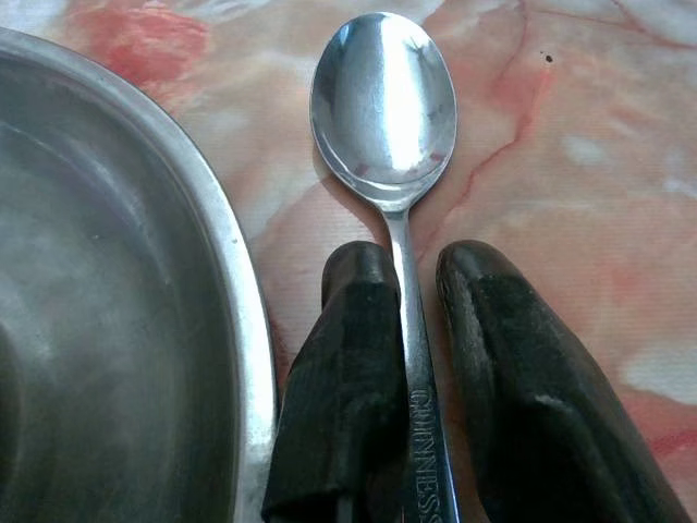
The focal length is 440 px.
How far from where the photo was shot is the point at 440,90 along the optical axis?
0.433ft

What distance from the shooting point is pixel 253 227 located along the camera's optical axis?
109mm

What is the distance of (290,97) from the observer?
12.8cm

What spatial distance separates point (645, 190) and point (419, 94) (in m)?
0.070

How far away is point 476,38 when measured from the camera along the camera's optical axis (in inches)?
5.64

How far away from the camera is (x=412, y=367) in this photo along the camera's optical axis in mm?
83

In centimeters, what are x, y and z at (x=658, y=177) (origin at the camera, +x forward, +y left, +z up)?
(12.6, -9.0, 2.4)

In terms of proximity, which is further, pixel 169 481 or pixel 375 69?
pixel 375 69

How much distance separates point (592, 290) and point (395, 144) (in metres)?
0.063

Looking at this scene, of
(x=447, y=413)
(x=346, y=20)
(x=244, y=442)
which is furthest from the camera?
(x=346, y=20)

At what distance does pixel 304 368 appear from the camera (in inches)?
2.31

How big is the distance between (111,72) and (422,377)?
0.085 metres

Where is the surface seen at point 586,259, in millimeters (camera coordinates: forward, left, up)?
(110, -60, 0)

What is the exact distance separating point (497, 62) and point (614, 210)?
0.199 feet

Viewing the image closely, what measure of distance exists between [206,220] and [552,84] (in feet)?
0.404

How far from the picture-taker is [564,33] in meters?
0.150

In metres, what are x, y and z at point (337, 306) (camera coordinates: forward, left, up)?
(0.068, 0.002, -0.008)

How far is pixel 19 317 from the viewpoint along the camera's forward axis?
96 millimetres

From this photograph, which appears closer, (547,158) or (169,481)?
(169,481)

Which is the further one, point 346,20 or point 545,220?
point 346,20

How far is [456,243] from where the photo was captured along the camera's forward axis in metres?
0.094

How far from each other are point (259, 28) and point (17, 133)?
79mm

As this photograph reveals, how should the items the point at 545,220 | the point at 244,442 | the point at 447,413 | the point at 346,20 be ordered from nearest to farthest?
the point at 244,442
the point at 447,413
the point at 545,220
the point at 346,20
